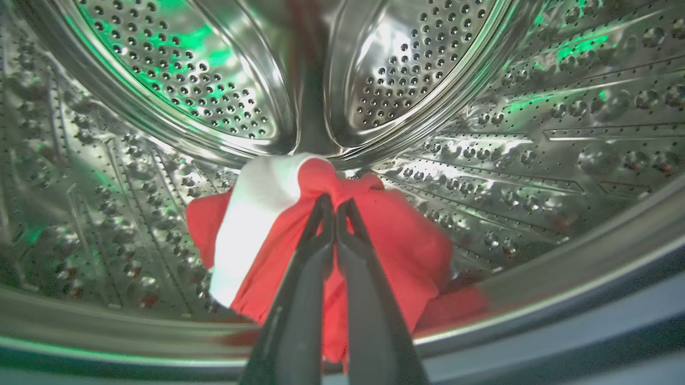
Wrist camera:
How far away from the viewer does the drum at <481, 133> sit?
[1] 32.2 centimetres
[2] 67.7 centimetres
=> 1
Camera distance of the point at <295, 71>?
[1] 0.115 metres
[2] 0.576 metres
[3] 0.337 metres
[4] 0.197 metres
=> 3
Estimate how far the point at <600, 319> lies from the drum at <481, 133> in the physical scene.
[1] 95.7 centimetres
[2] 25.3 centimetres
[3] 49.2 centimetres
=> 2
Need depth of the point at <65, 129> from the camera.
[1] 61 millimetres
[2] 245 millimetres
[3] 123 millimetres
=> 2
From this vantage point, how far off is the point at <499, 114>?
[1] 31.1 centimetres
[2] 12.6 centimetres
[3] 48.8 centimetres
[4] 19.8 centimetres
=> 1
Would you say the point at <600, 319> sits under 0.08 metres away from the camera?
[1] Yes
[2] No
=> 2
